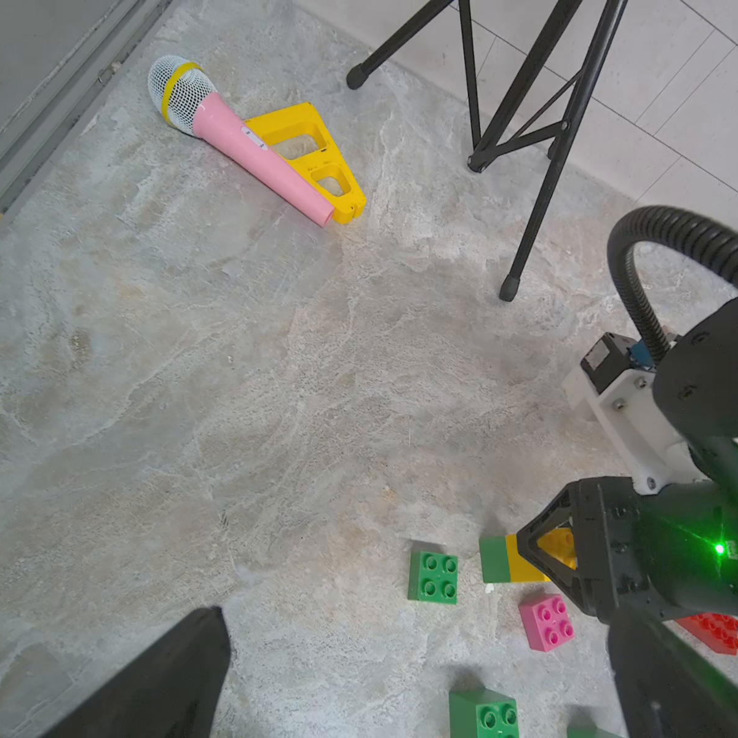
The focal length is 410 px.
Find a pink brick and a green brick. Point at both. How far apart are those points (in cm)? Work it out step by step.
Pink brick: pixel (544, 616), depth ≈ 32.8 cm
Green brick: pixel (433, 567), depth ≈ 30.3 cm
Gap in the image plane ≈ 10.1 cm
Depth gap = 32.8 - 30.3 = 2.5 cm
Straight-line distance = sqrt(gap in the image plane^2 + depth gap^2) = sqrt(10.1^2 + 2.5^2) = 10.4 cm
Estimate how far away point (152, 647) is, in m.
0.080
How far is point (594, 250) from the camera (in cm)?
54.9
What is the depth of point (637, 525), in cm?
20.9
